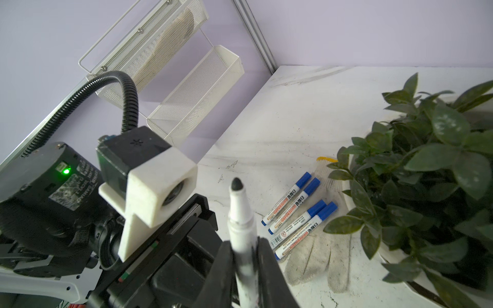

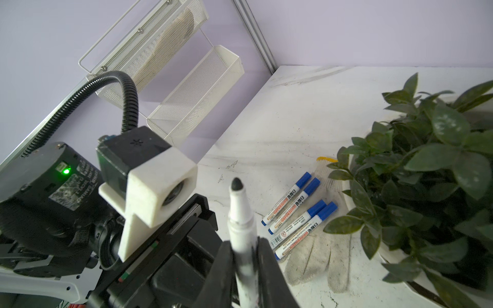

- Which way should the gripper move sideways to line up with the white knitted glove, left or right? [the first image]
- right
